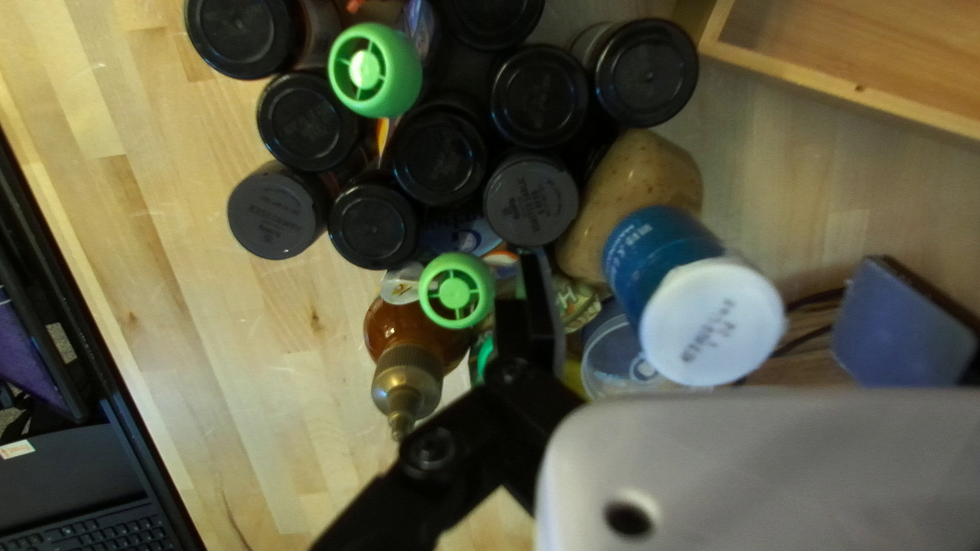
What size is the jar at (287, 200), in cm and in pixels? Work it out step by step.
Actual span ≈ 4.7 cm
Opposite edges: (242, 246), (312, 176)
Apparent span = √((312 - 242)² + (246 - 176)²) = 99 px
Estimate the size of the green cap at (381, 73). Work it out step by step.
Actual span ≈ 3.3 cm
Opposite edges: (329, 52), (420, 89)
Apparent span = √((420 - 329)² + (89 - 52)²) = 98 px
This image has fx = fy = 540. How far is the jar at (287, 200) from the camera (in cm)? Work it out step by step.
Depth = focal length · actual span / apparent span = 540 · 4.7 / 99 = 25.6 cm
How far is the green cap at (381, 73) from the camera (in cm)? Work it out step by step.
Depth = focal length · actual span / apparent span = 540 · 3.3 / 98 = 18.2 cm
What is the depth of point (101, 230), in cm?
36.6
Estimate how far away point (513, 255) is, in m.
0.259
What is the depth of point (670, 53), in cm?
22.2
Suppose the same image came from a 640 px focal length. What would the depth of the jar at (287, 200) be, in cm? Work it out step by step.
Depth = focal length · actual span / apparent span = 640 · 4.7 / 99 = 30.4 cm
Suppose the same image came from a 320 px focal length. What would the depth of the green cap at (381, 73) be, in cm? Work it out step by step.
Depth = focal length · actual span / apparent span = 320 · 3.3 / 98 = 10.8 cm
